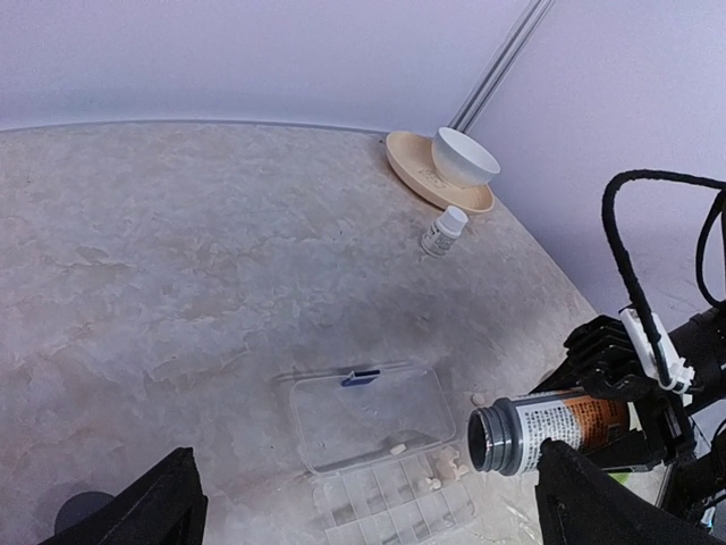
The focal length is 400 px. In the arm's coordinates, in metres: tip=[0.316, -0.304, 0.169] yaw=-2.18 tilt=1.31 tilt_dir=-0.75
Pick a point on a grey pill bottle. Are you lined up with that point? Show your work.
Grey pill bottle: pixel (507, 432)
Going straight down, the gripper lands at: (249, 542)
Error right in the image ≈ 0.124 m
Error up in the image ≈ 0.057 m
Image right, in the arm's axes = (cos(yaw), sin(yaw)) = (cos(-2.18), sin(-2.18)) = (-0.572, -0.820)
Image up, in the arm's axes = (-sin(yaw), cos(yaw)) = (0.820, -0.572)
Move = error right × image right + error up × image up = 0.124 × (-0.572, -0.820) + 0.057 × (0.820, -0.572) = (-0.024, -0.134) m
Goal = tip + move = (0.316, -0.304) + (-0.024, -0.134) = (0.292, -0.438) m
Length of the move = √((-0.024)² + (-0.134)²) = 0.136 m
Lined up (within 0.02 m)? 0.136 ≥ 0.02, so no
